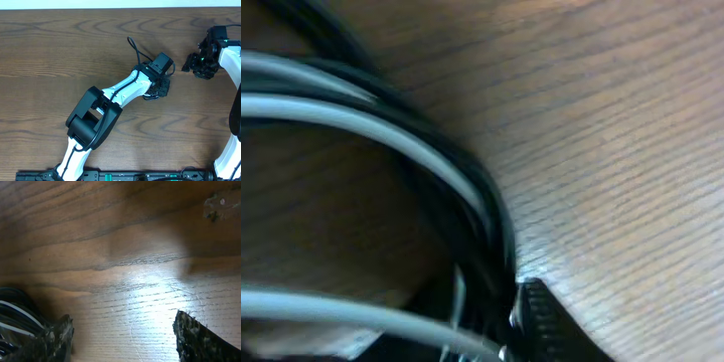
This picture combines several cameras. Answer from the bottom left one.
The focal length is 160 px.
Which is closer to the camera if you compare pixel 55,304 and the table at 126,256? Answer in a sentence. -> It looks like the table at 126,256 is nearer.
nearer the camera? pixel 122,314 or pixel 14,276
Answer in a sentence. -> That would be pixel 122,314.
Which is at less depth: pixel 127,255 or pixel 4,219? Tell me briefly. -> Looks like pixel 127,255.
